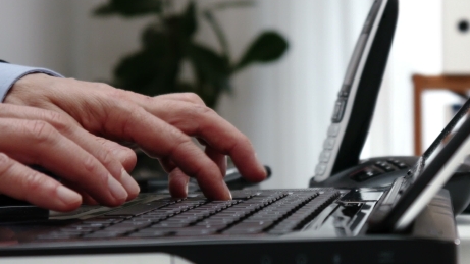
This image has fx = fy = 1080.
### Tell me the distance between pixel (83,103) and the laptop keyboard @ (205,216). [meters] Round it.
Roughly 0.20m.

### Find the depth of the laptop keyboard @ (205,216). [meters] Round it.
It's 0.61m away.

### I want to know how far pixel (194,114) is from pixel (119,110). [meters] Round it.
Approximately 0.06m.

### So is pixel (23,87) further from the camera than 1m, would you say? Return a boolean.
false

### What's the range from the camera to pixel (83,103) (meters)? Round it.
It's 0.77m away.

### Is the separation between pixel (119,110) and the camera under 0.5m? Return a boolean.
false

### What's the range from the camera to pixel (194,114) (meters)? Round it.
The camera is 0.80m from pixel (194,114).

